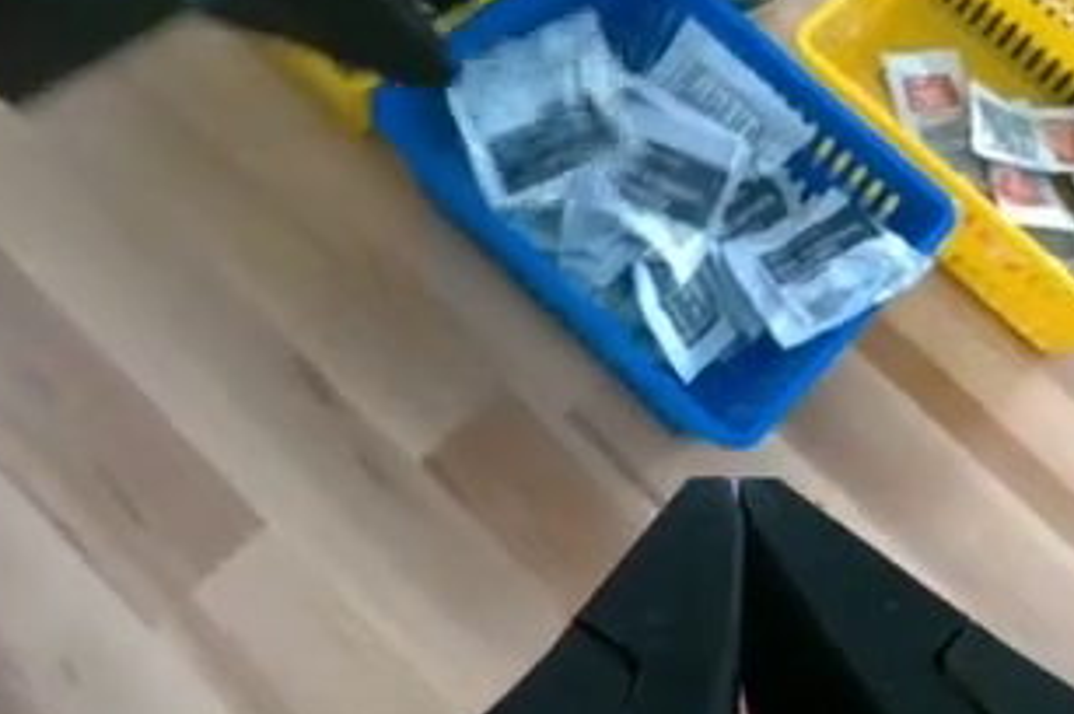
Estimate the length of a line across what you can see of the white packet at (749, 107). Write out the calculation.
Physical size ≈ 5.6 cm
Endpoints: (670, 46), (803, 149)
Apparent size = √((803 − 670)² + (149 − 46)²) = 168 px
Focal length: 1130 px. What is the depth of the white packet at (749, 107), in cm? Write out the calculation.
Depth = focal length × physical size / apparent size = 1130 × 5.6 / 168 = 37.7 cm
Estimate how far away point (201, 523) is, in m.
0.340
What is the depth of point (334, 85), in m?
0.350
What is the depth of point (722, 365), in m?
0.375
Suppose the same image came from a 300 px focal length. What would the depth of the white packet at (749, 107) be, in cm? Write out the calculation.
Depth = focal length × physical size / apparent size = 300 × 5.6 / 168 = 10.0 cm
